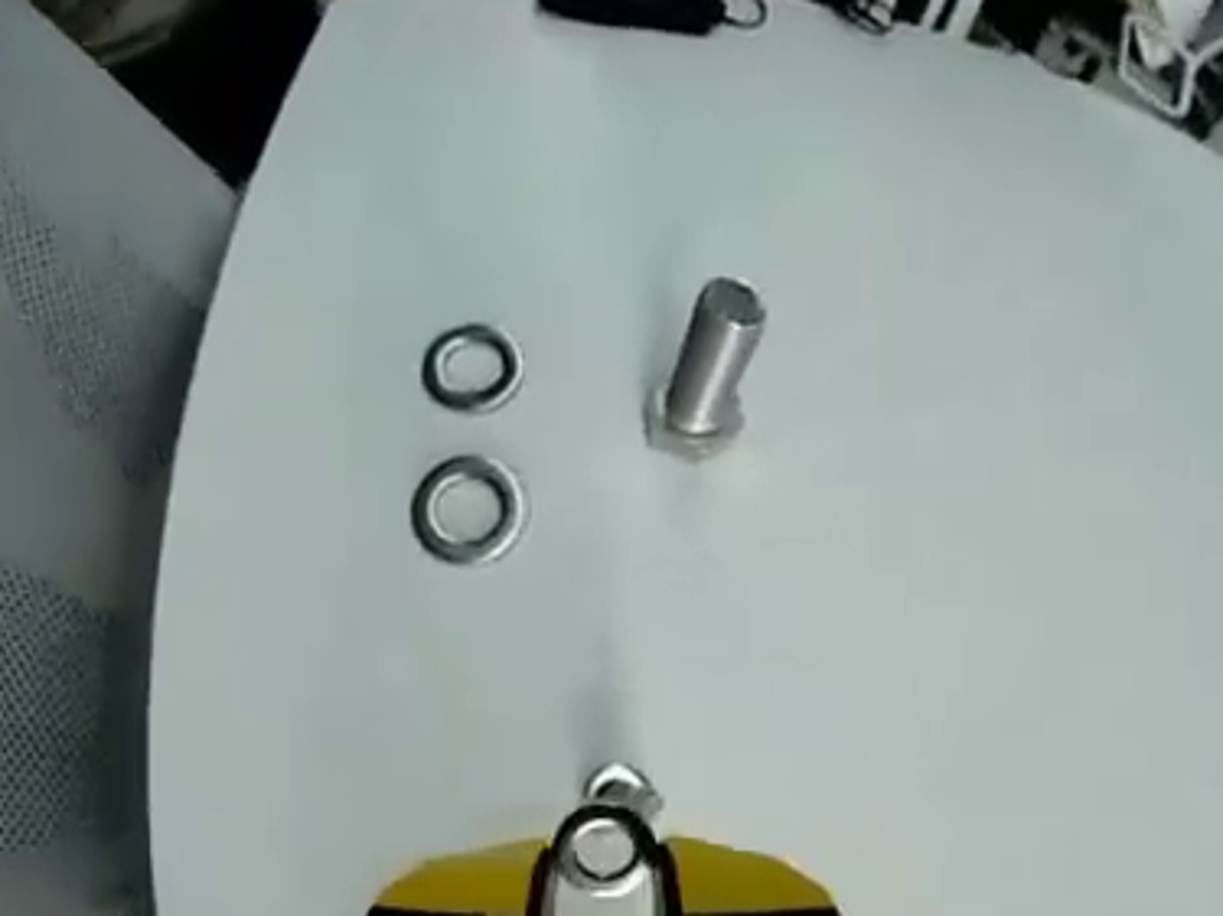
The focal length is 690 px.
Can you tell whether the small steel washer at (484, 399) is broader than 60 mm? Reply YES or NO. Answer: NO
Quick one: depth of the small steel washer at (484, 399) in mm? Answer: 233
